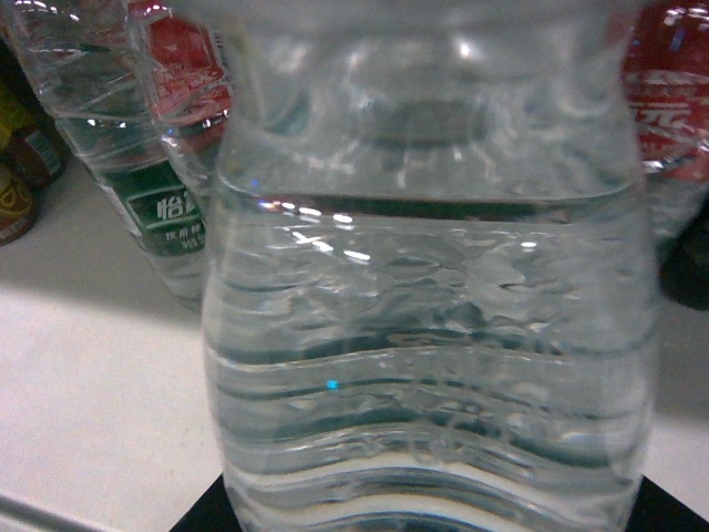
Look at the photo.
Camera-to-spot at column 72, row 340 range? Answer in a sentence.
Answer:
The camera depth at the spot at column 72, row 340 is 28cm.
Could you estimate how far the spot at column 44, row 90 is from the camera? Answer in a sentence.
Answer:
The distance between the camera and the spot at column 44, row 90 comes out to 17cm.
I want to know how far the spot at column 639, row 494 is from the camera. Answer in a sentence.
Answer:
Along the camera's viewing axis, the spot at column 639, row 494 is 6cm out.
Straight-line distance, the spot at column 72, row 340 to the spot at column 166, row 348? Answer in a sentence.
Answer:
A straight line from the spot at column 72, row 340 to the spot at column 166, row 348 would be 7cm long.
